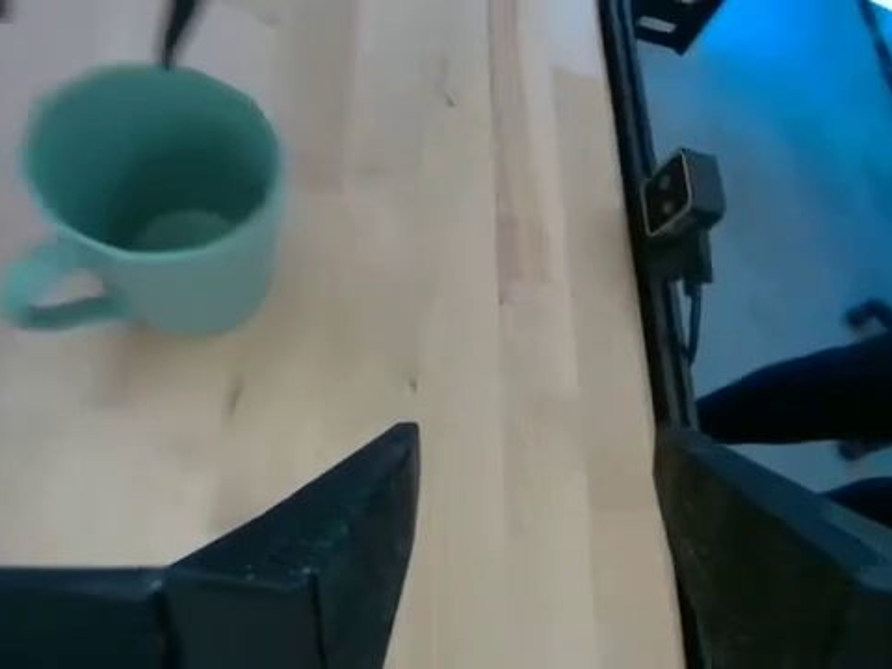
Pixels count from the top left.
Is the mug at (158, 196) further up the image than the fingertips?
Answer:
Yes.
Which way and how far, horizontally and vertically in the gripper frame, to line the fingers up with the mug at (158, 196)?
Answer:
16.9 centimeters to the left and 2.2 centimeters up.
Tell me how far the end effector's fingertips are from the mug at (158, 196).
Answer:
26.6 centimeters.
